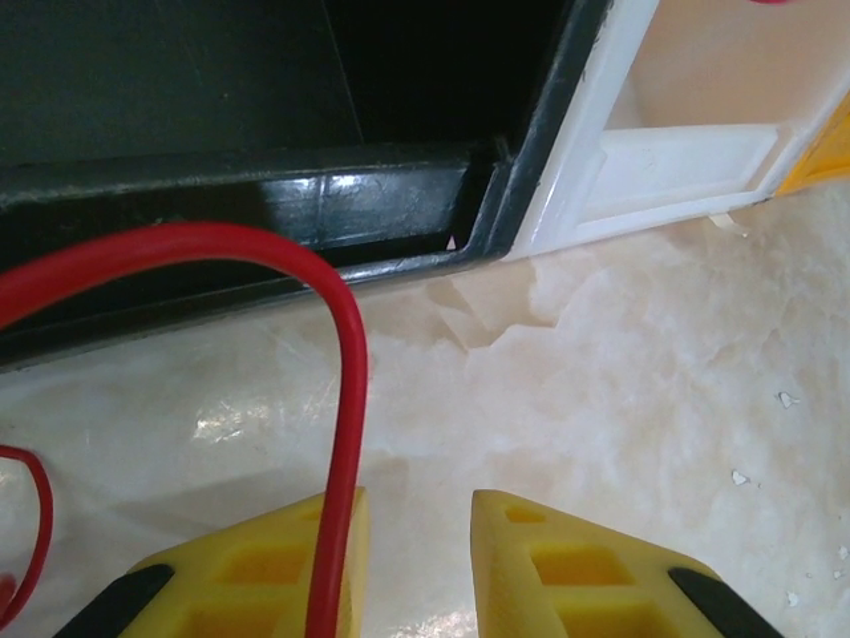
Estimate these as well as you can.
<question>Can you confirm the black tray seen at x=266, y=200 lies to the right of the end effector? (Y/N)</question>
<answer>N</answer>
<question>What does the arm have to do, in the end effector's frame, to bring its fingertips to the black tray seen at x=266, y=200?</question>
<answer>left 2.3 cm, up 5.4 cm, forward 0.8 cm</answer>
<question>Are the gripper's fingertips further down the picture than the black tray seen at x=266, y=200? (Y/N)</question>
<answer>Y</answer>
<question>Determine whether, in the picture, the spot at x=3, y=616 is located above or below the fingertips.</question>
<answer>below</answer>
